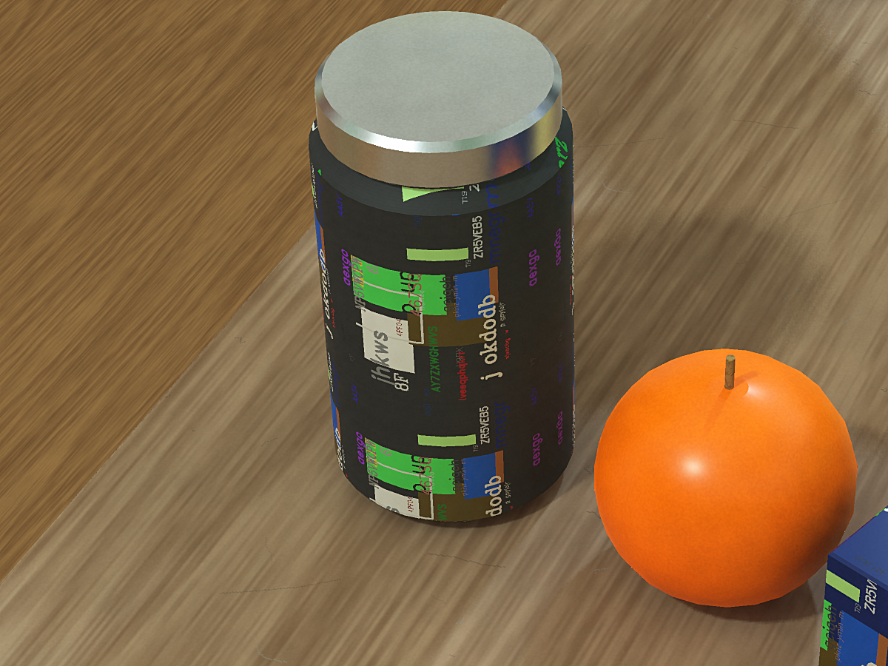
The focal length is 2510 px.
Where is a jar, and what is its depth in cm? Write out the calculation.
Pixel: (446, 263)
Opposite edges: (440, 11), (443, 521)
Span in the image = √((443 - 440)² + (521 - 11)²) = 510 px
Real span ≈ 14.5 cm
Distance from the camera = focal length × real span / span in the image = 2510 × 14.5 / 510 = 71.4 cm
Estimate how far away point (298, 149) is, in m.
2.414
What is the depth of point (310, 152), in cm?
67.4
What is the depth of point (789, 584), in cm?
67.5
